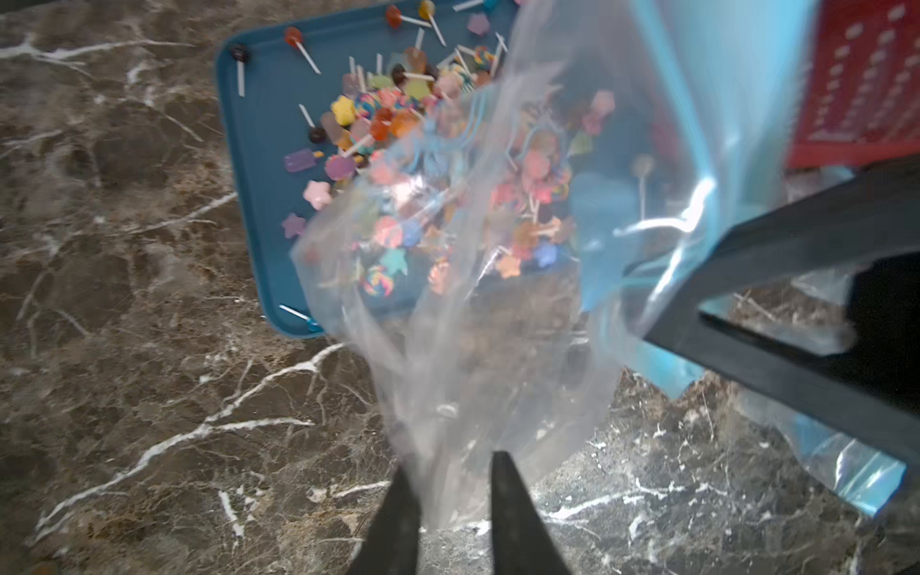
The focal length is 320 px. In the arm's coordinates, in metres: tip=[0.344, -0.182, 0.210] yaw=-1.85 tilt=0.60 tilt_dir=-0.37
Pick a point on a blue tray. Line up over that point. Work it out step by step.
Blue tray: pixel (266, 126)
Where the gripper would land: (455, 469)
Offset right in the image ≈ -0.160 m
Offset up in the image ≈ 0.214 m
Image right, in the arm's axes = (cos(yaw), sin(yaw)) = (cos(-1.85), sin(-1.85)) = (-0.276, -0.961)
Image up, in the arm's axes = (-sin(yaw), cos(yaw)) = (0.961, -0.276)
Move = offset right × image right + offset up × image up = -0.160 × (-0.276, -0.961) + 0.214 × (0.961, -0.276) = (0.250, 0.095) m
Goal = tip + move = (0.344, -0.182) + (0.250, 0.095) = (0.594, -0.087) m
Length of the move = √(0.250² + 0.095²) = 0.267 m
Already lined up (within 0.02 m)? 0.267 ≥ 0.02, so no
